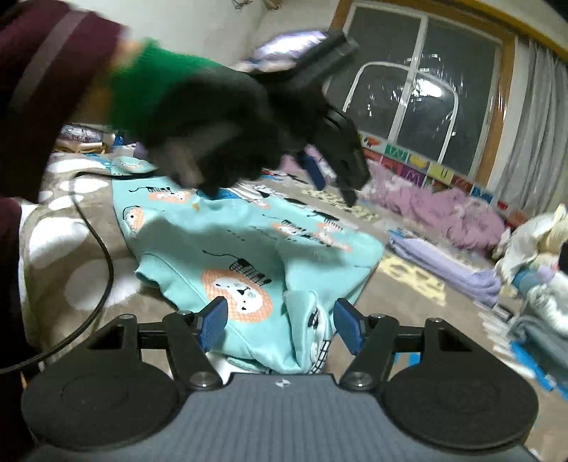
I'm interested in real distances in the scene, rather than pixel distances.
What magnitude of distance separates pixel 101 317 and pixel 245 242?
167mm

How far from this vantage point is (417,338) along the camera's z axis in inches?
3.06

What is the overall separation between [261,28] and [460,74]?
1831 mm

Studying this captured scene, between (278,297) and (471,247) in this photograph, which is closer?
(278,297)

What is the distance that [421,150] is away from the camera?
1572 mm

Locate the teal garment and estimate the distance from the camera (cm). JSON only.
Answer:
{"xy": [248, 248], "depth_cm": 26.0}

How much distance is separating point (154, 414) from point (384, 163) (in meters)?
1.897

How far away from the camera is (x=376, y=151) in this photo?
1.698 m

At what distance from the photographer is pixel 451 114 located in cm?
141.3

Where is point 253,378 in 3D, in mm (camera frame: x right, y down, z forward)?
(-6, 33, 56)

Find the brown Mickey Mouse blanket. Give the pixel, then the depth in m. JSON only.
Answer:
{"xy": [64, 227], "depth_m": 0.180}

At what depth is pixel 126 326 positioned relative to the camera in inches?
2.96

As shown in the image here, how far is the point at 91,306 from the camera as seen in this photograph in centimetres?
13.0

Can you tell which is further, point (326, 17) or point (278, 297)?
point (326, 17)

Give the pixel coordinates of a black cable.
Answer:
(110, 272)

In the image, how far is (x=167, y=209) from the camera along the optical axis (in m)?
0.282

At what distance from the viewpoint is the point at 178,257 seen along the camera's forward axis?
199mm

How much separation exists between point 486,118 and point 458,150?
0.391 m

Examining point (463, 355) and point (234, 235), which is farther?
point (234, 235)

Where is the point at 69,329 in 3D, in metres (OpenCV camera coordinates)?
(-0.120, 0.051, 0.107)
